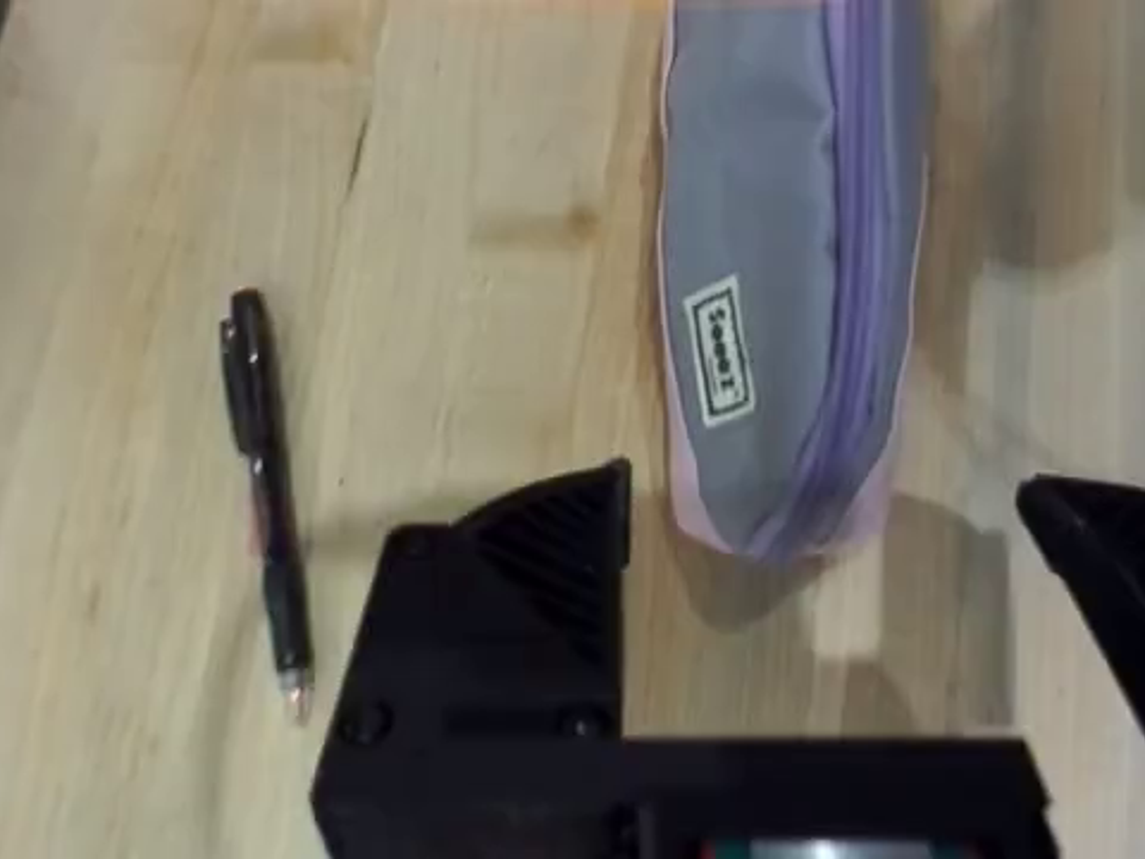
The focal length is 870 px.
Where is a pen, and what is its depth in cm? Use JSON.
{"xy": [270, 504], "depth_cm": 28.7}
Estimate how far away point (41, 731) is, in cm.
27.6
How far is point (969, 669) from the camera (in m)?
0.292
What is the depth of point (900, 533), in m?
0.300
